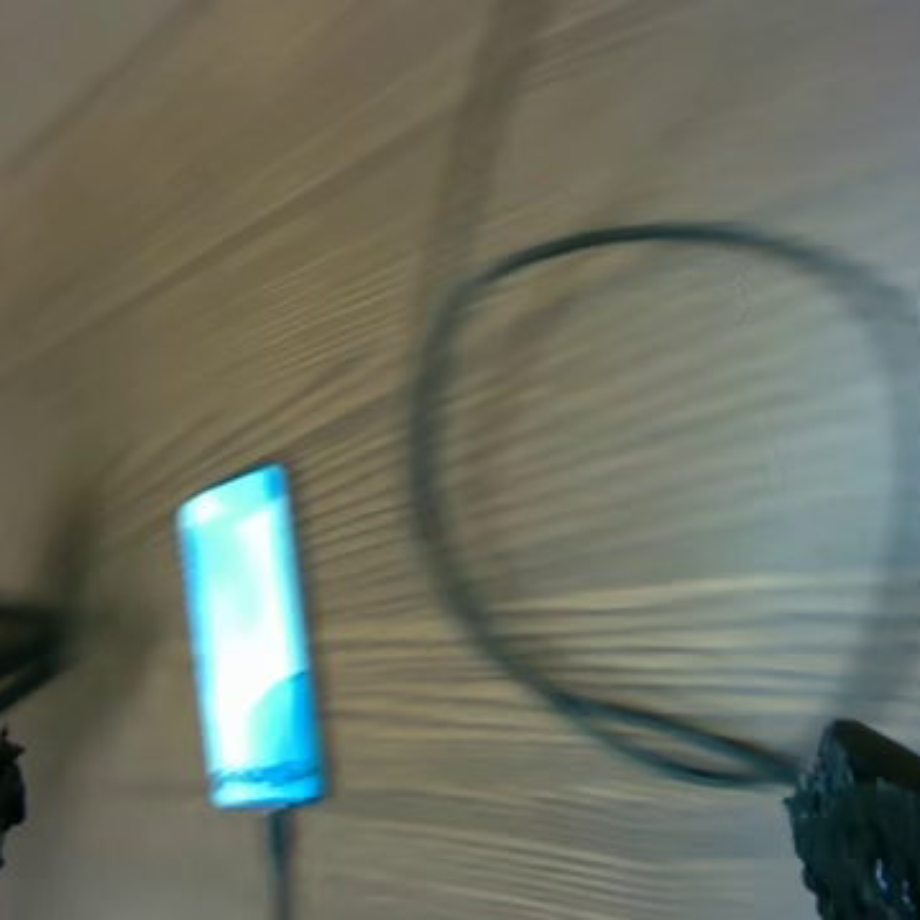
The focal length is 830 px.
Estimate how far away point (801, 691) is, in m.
0.25
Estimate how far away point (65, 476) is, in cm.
54.2
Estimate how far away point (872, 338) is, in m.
0.25
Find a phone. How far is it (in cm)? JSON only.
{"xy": [236, 527], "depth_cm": 41.5}
